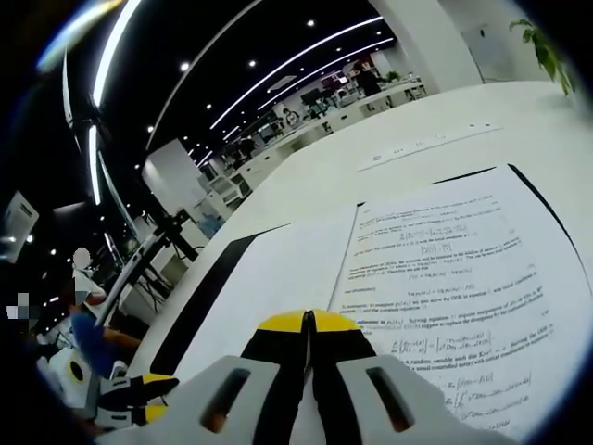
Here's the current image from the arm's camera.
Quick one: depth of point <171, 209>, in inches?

154.5

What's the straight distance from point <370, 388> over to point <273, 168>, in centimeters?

258.0

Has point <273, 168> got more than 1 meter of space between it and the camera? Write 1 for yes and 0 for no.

1

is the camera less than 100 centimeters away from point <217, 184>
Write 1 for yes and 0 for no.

0

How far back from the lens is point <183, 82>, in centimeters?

220.2

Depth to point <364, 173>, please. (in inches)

11.6

